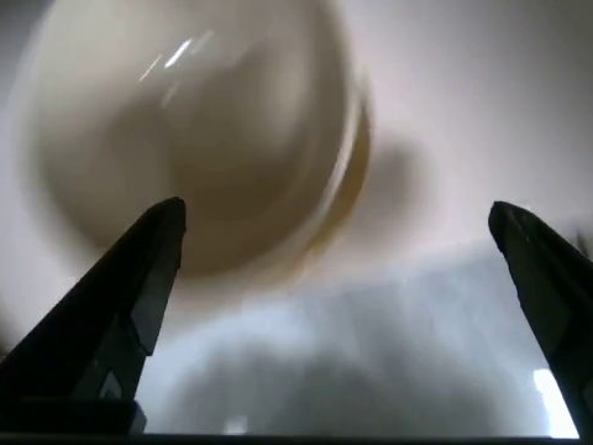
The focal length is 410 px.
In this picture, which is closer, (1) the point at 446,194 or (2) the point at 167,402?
(1) the point at 446,194

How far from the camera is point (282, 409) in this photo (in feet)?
2.14

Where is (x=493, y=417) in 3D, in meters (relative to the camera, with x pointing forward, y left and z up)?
(0.559, -0.279, -0.276)

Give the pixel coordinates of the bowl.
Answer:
[201,148]

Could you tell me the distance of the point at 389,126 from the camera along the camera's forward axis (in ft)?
1.58

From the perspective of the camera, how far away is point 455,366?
57.7 centimetres

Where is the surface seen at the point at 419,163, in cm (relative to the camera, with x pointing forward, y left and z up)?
(47.0, -14.5, 7.0)

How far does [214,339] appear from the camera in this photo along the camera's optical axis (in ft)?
2.25

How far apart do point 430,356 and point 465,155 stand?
30.7cm

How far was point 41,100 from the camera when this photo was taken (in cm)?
30.6

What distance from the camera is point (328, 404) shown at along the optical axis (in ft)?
2.07

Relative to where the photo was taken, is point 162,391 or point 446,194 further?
point 162,391

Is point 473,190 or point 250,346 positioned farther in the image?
point 250,346

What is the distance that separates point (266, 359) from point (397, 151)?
396 millimetres

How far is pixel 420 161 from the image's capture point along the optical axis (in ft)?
1.54

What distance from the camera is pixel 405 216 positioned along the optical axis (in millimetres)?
480

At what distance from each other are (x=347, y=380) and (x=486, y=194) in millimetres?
354

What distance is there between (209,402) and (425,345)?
37.6 centimetres
